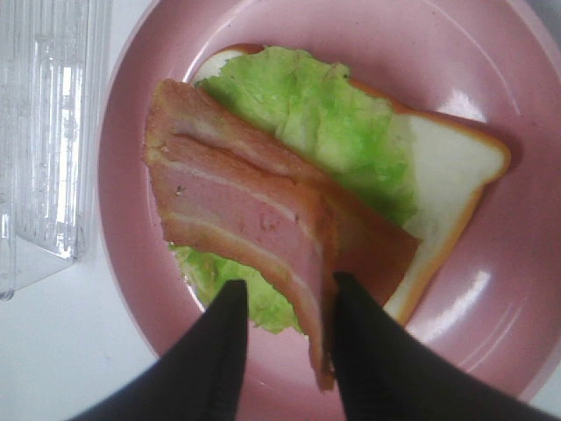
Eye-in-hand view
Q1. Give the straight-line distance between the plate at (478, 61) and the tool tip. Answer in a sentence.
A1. Measured at the fingertips, my distance to the plate at (478, 61) is 104 mm.

